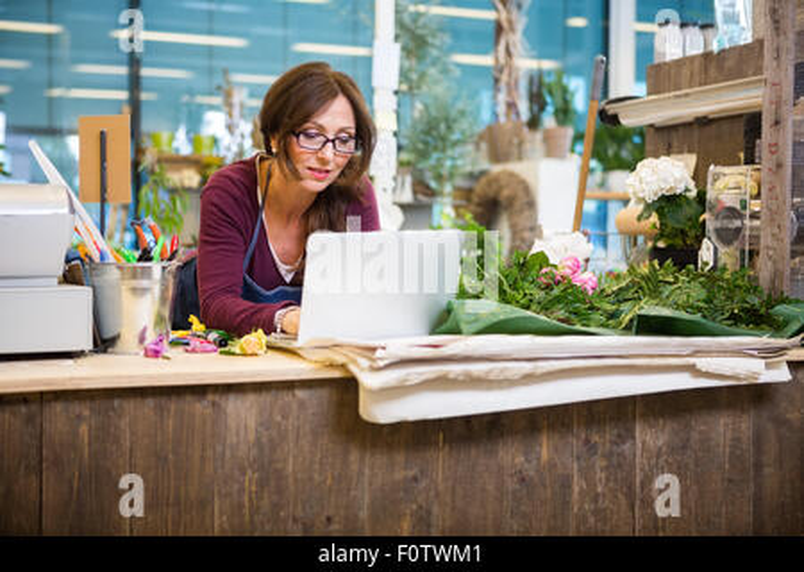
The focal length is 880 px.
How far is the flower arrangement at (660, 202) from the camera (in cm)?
214.3
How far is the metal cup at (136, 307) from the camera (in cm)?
137.4
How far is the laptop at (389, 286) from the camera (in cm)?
135.4
